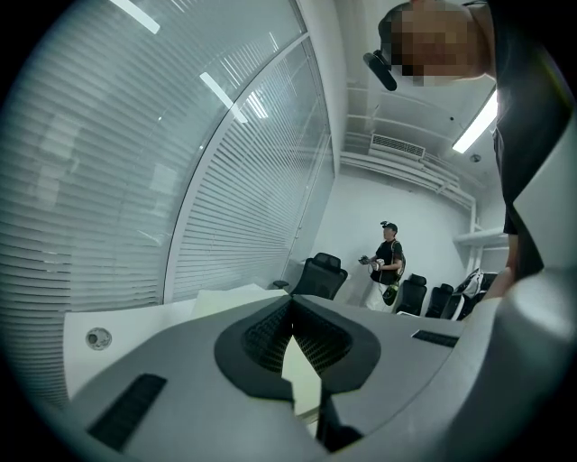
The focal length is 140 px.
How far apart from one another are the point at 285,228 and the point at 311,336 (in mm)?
982

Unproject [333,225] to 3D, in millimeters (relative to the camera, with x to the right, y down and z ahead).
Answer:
(736, -92, 2236)

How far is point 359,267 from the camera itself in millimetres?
2062

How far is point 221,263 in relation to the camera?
55.4 cm

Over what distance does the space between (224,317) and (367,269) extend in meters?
2.430

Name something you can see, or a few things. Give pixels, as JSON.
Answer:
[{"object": "person", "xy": [389, 261]}]

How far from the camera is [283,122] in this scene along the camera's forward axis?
61.0 centimetres

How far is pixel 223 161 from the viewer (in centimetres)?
41.2

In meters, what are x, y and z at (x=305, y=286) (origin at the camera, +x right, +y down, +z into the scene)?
(0.165, 0.589, 1.370)

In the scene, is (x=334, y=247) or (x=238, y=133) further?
(x=334, y=247)

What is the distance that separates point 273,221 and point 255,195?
10.56 inches

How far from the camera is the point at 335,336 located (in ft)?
0.217

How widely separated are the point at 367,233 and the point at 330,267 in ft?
3.781

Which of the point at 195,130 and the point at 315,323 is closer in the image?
the point at 315,323

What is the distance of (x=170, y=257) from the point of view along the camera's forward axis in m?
0.336

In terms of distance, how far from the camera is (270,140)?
1.904ft

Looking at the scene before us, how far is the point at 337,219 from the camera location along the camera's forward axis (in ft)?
7.317

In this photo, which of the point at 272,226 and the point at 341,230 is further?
the point at 341,230
